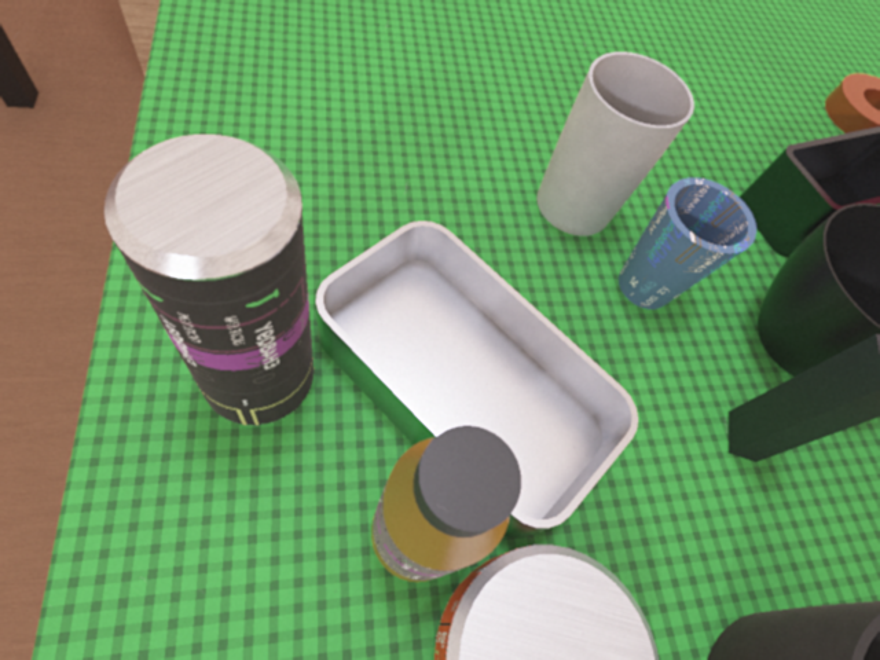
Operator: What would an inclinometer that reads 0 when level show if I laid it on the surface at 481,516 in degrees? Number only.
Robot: 0
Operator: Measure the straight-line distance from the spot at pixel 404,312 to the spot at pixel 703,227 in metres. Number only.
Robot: 0.177
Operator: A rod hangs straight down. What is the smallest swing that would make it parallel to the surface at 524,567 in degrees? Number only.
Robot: 89
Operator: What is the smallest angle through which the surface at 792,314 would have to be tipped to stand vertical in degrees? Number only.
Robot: 11
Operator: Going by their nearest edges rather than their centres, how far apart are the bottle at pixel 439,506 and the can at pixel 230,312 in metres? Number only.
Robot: 0.059
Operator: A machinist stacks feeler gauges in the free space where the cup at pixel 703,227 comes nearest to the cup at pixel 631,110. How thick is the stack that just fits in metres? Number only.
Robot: 0.018
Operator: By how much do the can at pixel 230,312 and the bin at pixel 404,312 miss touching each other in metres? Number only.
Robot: 0.008
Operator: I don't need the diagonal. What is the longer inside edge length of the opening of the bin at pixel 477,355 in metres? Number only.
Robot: 0.149
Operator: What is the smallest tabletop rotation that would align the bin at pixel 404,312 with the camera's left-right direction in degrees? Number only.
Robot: 45
